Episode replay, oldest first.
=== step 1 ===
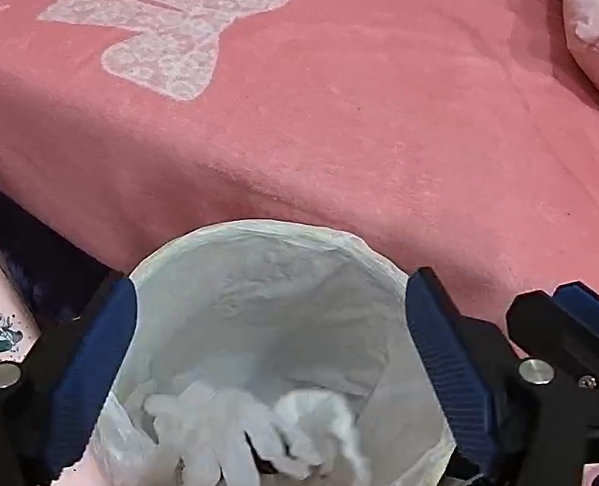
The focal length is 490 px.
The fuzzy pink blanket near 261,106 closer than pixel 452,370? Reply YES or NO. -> NO
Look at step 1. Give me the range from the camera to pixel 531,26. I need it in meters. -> about 0.62m
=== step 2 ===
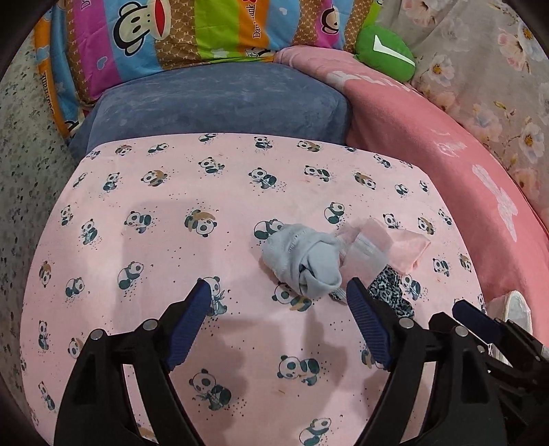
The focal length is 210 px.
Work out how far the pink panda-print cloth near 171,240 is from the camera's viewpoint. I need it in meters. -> about 0.19m
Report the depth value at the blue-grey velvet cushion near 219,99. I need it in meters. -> about 0.38m
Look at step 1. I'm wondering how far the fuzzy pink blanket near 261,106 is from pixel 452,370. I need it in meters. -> about 0.35m
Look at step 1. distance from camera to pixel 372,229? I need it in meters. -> about 0.38m
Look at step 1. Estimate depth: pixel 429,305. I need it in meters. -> about 0.11m
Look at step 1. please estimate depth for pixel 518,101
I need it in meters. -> about 0.50m
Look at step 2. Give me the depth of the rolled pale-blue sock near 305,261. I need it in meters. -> about 0.15m
